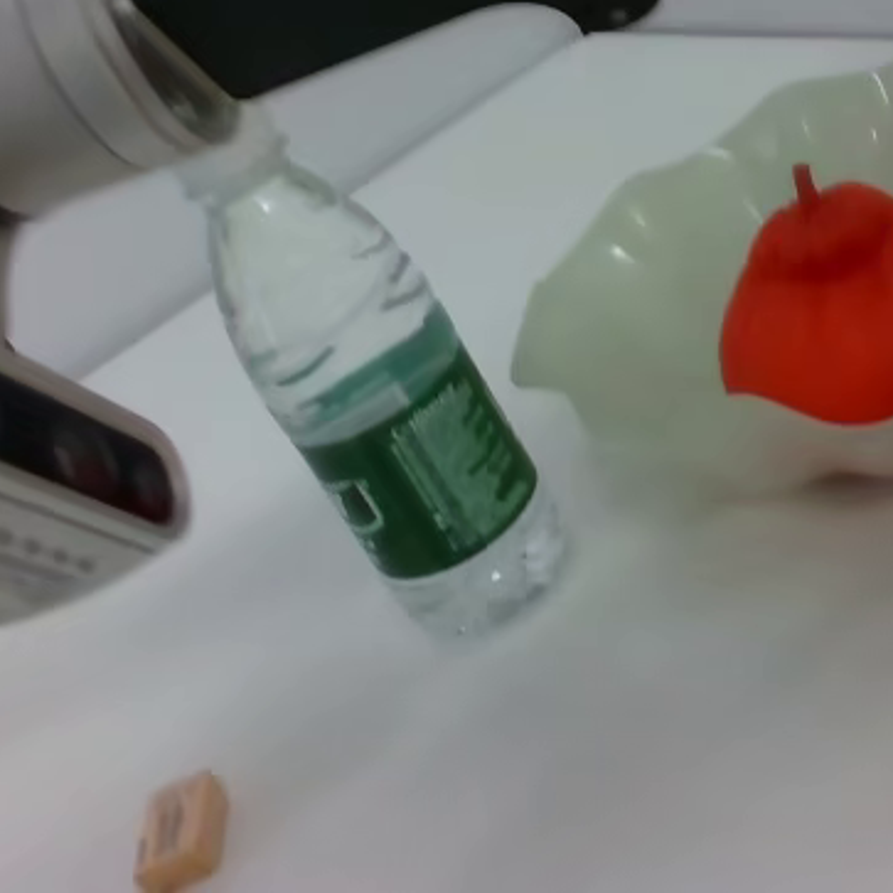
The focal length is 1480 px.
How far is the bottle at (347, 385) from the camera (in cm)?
43.1
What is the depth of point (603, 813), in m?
0.374
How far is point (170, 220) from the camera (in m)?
0.865
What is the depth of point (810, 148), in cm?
55.0
